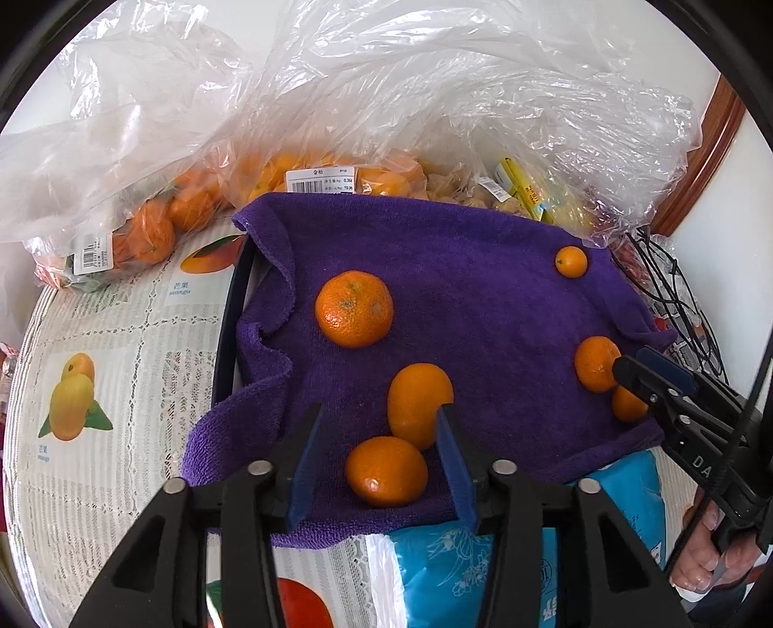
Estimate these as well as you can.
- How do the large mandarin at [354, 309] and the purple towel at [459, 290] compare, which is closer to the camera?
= large mandarin
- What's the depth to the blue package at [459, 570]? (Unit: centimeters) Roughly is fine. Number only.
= 7
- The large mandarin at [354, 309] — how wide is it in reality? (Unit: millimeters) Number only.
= 41
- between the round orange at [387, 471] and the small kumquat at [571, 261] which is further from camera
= small kumquat
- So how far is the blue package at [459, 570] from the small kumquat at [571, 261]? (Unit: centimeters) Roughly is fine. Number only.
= 27
